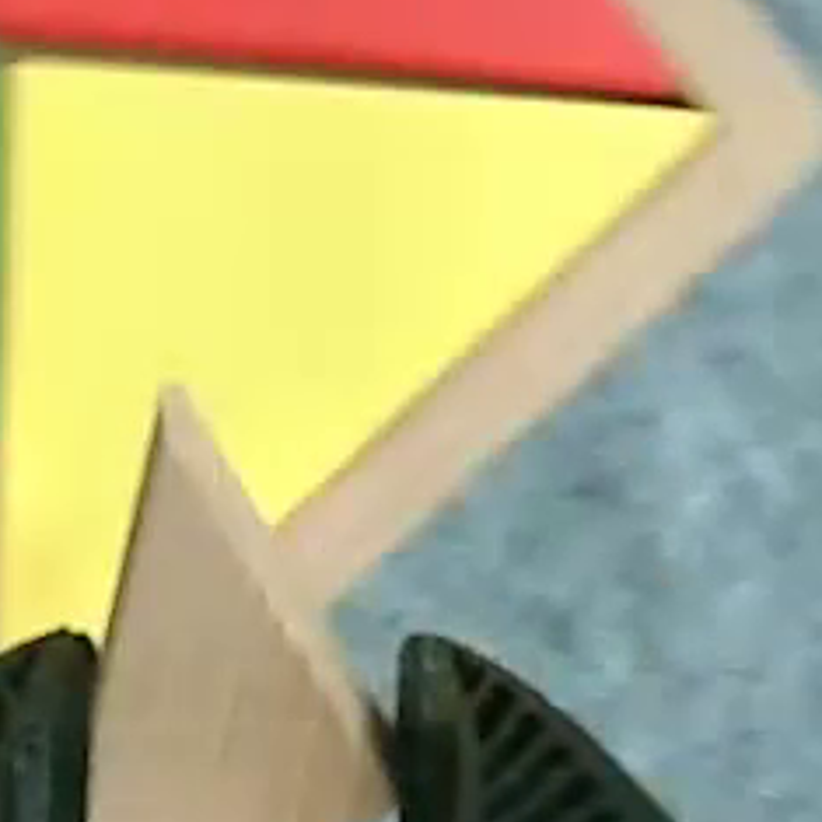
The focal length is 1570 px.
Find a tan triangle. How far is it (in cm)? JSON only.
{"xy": [239, 760], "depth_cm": 11.4}
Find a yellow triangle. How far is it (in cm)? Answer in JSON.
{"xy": [278, 246], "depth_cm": 14.9}
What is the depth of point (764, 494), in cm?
16.8
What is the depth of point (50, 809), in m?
0.110
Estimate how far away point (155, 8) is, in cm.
14.4
